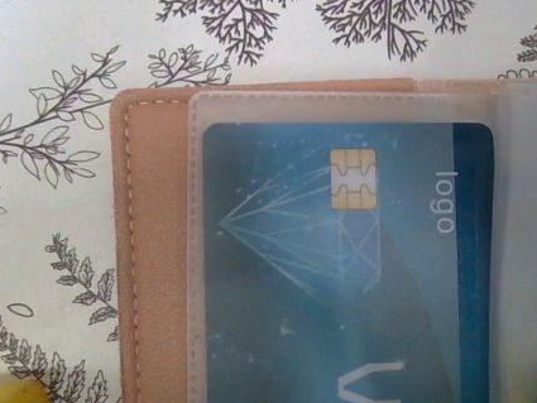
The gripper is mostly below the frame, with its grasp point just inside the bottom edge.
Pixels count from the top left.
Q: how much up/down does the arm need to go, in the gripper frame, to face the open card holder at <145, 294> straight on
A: Up: 0.6 inches
